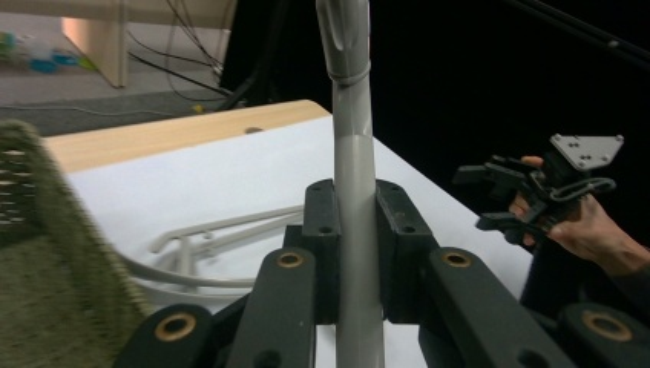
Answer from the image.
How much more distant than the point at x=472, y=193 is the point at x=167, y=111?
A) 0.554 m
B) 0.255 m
A)
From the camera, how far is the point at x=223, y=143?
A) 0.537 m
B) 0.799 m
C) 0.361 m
A)
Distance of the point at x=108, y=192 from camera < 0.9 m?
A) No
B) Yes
B)
